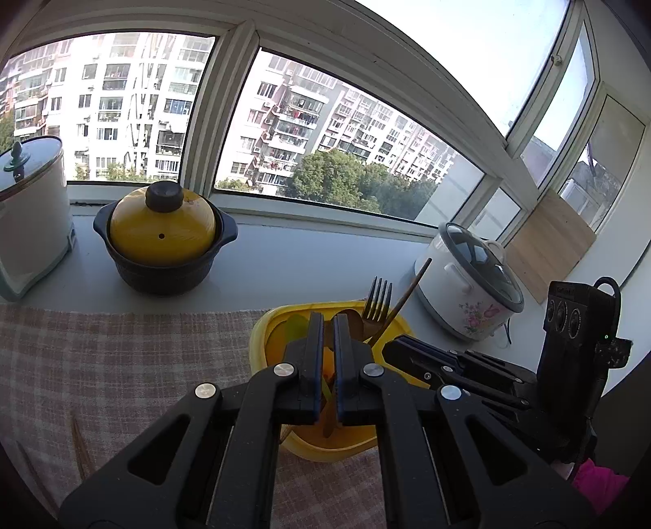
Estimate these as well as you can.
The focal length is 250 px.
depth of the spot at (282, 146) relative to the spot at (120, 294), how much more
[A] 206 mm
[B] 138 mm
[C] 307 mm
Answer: A
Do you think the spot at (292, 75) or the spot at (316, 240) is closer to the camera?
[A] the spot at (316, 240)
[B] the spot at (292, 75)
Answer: B
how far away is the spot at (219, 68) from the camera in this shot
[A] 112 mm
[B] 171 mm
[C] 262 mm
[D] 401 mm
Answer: C
